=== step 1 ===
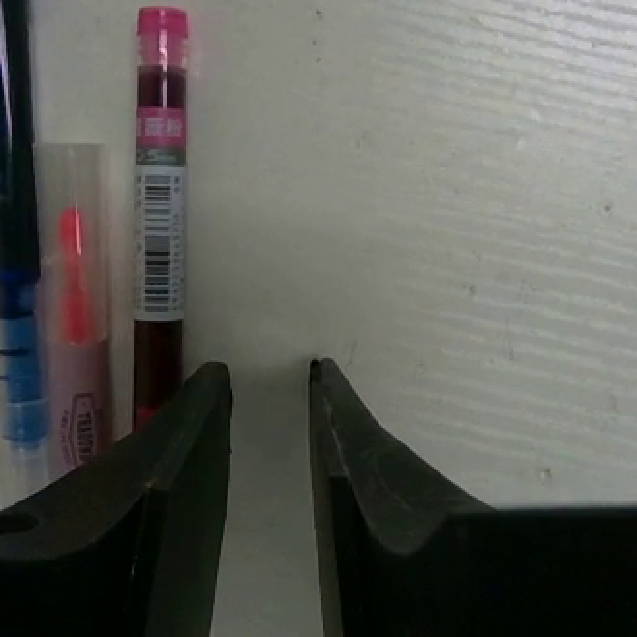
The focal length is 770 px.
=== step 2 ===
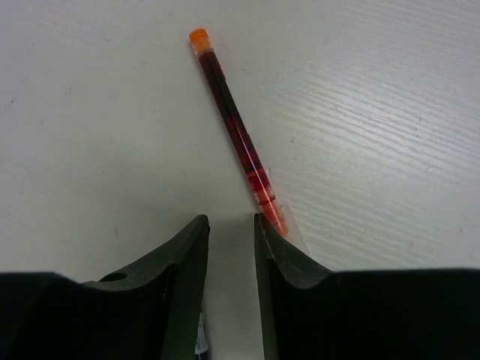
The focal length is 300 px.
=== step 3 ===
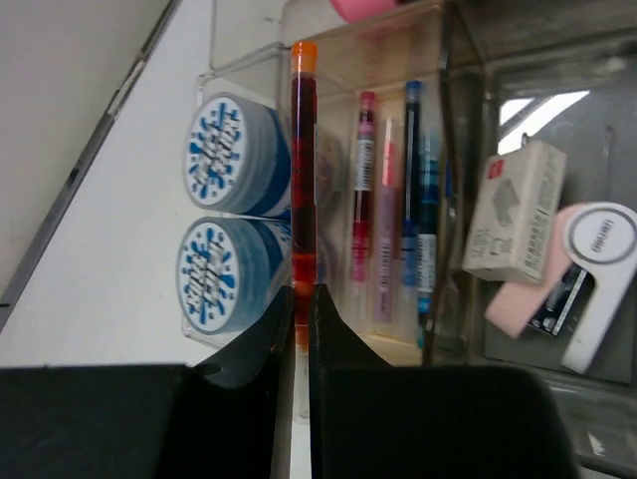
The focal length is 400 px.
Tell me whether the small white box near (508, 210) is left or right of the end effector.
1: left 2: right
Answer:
2
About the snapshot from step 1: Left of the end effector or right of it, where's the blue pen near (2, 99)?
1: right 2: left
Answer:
2
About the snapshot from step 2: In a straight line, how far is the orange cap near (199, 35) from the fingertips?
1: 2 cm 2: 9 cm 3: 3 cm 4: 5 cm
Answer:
2
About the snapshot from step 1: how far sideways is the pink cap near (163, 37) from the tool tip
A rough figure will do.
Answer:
Left: 2 cm.
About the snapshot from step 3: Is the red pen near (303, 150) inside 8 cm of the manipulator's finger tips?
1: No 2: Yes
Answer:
2
